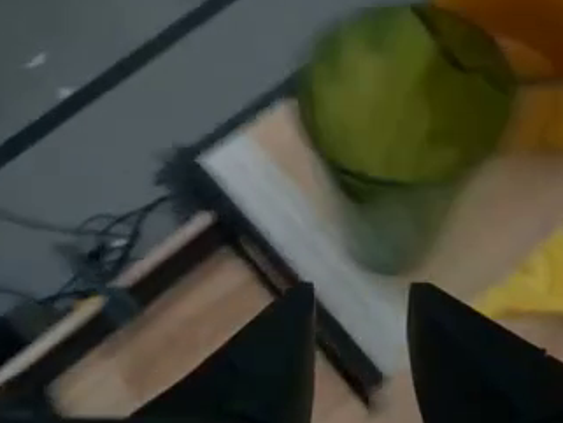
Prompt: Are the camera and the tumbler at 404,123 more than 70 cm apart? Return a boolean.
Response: False

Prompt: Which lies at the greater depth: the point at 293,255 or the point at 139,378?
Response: The point at 139,378.

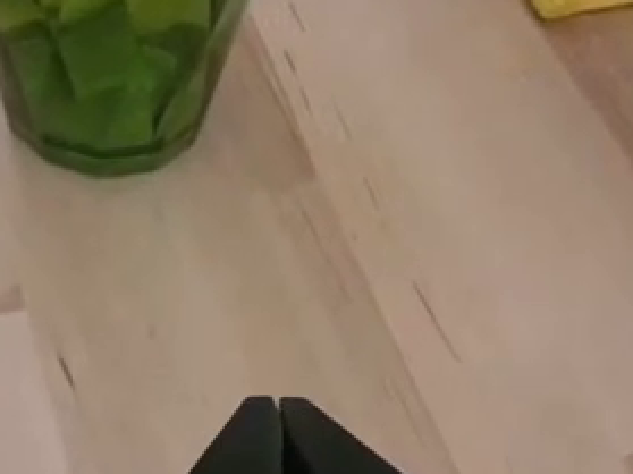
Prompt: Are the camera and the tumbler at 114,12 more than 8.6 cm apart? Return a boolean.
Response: True

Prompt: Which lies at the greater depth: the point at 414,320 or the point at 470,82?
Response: The point at 470,82.

